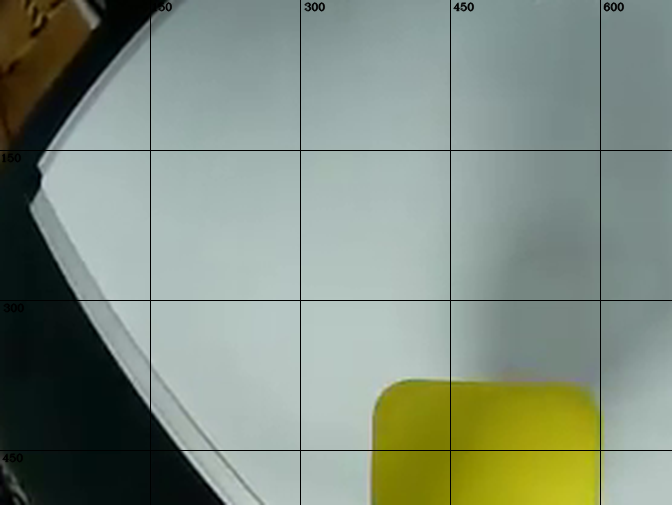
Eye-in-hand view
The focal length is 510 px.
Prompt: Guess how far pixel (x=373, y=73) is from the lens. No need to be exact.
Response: 0.25 m, roughly.

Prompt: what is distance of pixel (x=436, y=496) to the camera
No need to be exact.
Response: Its depth is about 0.09 m.

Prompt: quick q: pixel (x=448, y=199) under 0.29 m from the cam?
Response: yes

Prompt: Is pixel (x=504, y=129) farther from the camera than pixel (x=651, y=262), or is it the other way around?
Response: I'd go with pixel (x=504, y=129).

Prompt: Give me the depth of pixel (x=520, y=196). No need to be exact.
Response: Close to 0.22 m.

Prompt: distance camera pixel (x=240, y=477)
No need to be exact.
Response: 0.24 m or so.

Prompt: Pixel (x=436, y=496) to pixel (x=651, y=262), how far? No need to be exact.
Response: I'd say 0.16 m.

